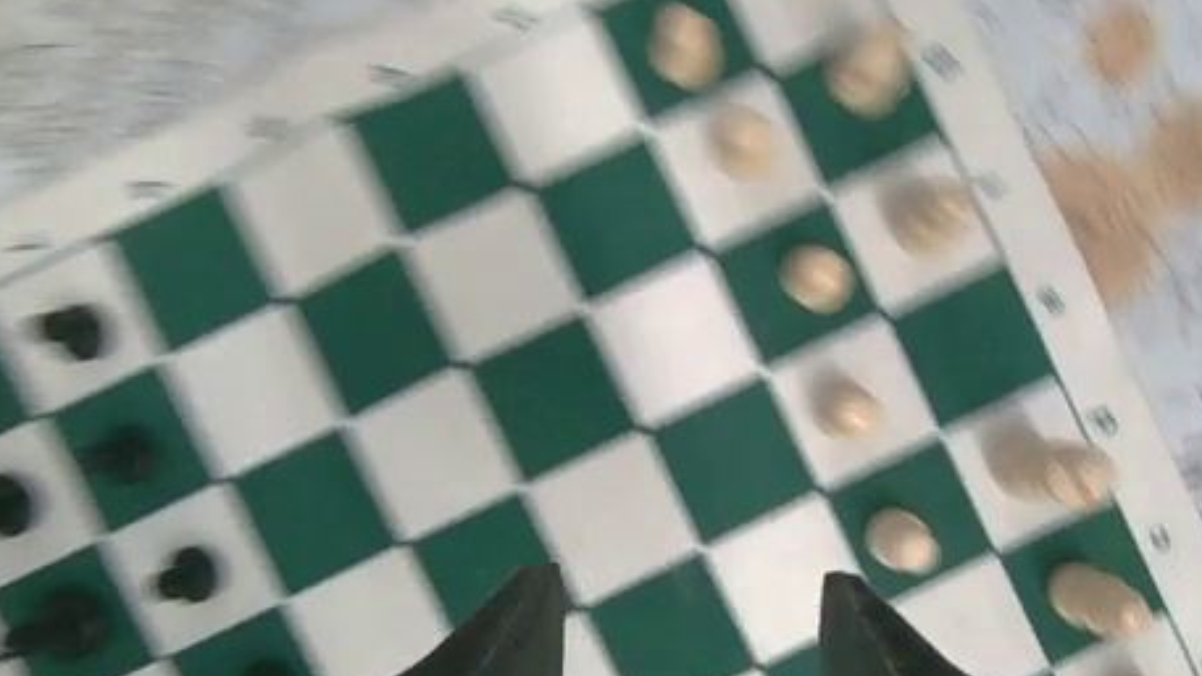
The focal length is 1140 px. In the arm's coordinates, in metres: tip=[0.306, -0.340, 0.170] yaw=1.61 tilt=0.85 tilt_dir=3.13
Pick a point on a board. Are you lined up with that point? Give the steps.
Board: at (553, 401)
Where the gripper would land, going straight down: (673, 504)
Error right in the picture ~ -0.033 m
Error up in the picture ~ 0.028 m
Picture right, in the arm's axes = (cos(yaw), sin(yaw)) = (cos(1.61), sin(1.61)) = (-0.039, 0.999)
Picture up, in the arm's axes = (-sin(yaw), cos(yaw)) = (-0.999, -0.039)
Move = error right * picture right + error up * picture up = -0.033 * (-0.039, 0.999) + 0.028 * (-0.999, -0.039) = (-0.027, -0.034) m
Goal = tip + move = (0.306, -0.340) + (-0.027, -0.034) = (0.279, -0.374) m
Length of the move = sqrt((-0.027)**2 + (-0.034)**2) = 0.043 m
Lined up (within 0.02 m)? 0.043 >= 0.02, so no
